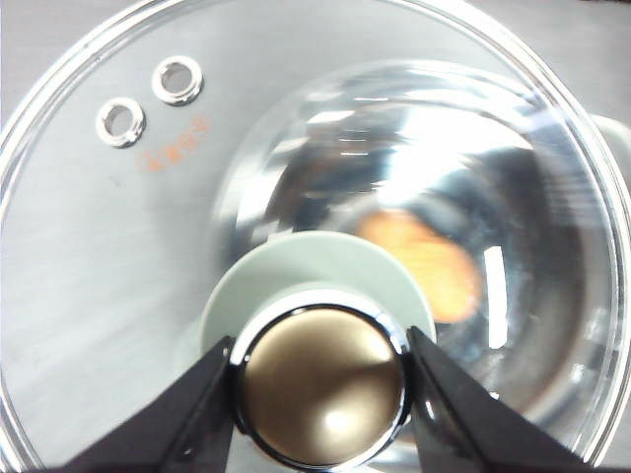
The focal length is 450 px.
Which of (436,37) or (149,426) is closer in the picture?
(149,426)

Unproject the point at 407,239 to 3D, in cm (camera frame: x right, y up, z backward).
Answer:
(5.9, -0.3, -33.0)

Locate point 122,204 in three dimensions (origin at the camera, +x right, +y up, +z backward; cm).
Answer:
(-18.3, 2.8, -40.0)

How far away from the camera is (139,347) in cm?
38.7

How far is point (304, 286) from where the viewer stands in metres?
0.101

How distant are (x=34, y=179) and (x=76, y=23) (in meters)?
0.152

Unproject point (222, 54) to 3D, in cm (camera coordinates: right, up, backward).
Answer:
(-9.8, 16.7, -41.5)

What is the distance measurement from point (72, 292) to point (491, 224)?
35.3cm

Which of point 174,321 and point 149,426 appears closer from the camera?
point 149,426

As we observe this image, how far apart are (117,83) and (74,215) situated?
12.6 cm

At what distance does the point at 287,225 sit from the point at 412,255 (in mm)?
94

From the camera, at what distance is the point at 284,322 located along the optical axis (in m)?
0.091

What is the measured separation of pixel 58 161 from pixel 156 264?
0.129 metres

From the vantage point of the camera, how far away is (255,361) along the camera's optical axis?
0.089 m

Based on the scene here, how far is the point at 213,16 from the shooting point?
41.9 centimetres

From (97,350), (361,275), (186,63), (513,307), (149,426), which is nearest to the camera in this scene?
(149,426)

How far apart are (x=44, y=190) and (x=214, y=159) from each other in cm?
15.2

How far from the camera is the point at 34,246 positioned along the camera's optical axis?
1.297 ft

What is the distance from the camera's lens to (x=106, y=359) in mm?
386

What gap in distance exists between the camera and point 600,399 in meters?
0.196

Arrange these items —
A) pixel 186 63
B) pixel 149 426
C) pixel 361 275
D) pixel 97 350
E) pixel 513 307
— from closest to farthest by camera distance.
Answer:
pixel 149 426
pixel 361 275
pixel 513 307
pixel 97 350
pixel 186 63

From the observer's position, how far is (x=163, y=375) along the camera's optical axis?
38.5 centimetres

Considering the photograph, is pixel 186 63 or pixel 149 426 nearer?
pixel 149 426
